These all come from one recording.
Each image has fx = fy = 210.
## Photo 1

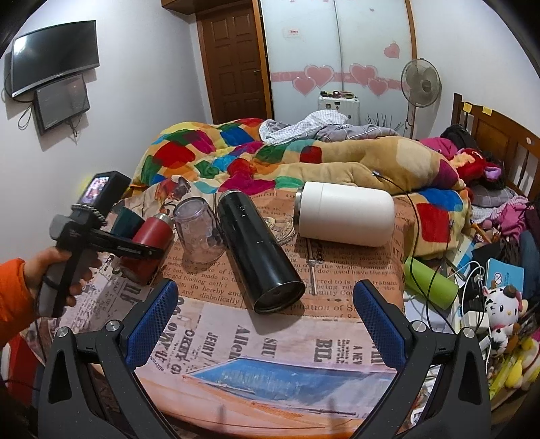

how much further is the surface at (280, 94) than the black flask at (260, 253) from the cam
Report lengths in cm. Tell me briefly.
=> By about 155.0 cm.
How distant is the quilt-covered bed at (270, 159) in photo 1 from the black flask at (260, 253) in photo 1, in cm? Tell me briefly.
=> Around 58.7 cm, point to point.
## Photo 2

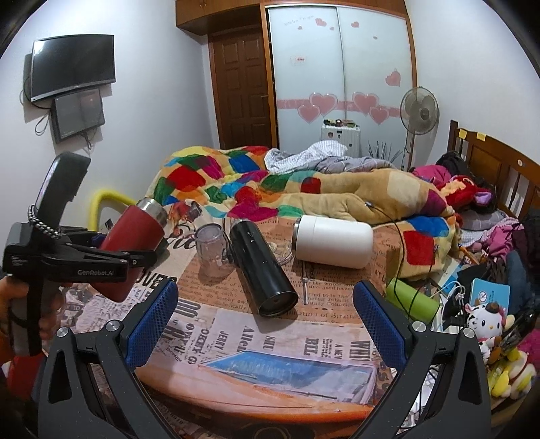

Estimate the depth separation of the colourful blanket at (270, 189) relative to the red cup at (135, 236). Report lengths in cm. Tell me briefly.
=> It's 65.5 cm farther away.
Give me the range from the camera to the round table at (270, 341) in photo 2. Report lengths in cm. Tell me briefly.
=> 26.9 cm from the camera.
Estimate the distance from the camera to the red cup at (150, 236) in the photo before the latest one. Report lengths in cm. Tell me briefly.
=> It's 30.4 cm away.
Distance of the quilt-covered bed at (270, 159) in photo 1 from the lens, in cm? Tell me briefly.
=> Close to 75.4 cm.
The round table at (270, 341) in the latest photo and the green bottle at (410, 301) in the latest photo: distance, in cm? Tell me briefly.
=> Around 37.3 cm, point to point.
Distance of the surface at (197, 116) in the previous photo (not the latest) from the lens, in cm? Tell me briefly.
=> About 243.0 cm.
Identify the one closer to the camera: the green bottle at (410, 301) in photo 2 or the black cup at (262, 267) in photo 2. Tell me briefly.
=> The black cup is in front.
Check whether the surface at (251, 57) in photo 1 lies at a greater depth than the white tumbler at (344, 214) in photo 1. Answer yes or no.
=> Yes
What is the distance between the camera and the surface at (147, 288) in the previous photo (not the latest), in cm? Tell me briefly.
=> Estimated at 28.6 cm.
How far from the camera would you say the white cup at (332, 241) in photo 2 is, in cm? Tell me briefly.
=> Roughly 32.8 cm.
